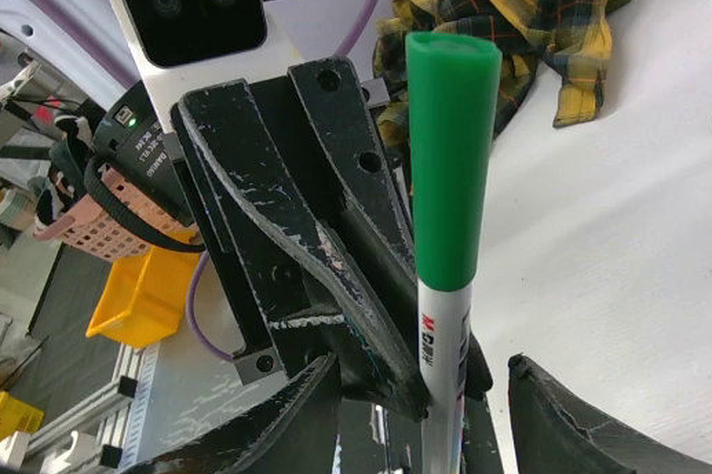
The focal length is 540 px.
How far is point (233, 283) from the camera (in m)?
0.19
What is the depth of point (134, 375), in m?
0.81
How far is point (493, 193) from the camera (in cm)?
54.5
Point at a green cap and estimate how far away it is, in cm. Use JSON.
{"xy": [453, 69], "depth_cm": 6.5}
